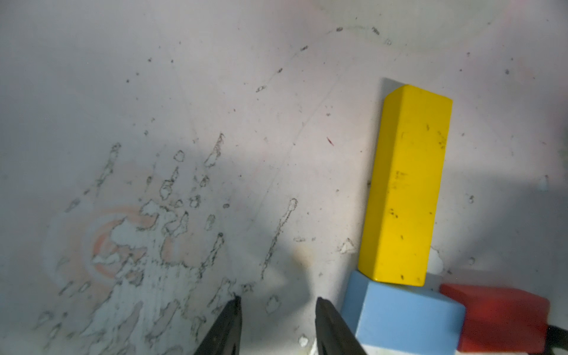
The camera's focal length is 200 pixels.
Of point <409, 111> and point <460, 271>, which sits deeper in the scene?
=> Point <460, 271>.
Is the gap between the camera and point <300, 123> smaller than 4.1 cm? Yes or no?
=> No.
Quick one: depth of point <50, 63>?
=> About 8.2 cm.
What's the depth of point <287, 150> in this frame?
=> About 10.0 cm.
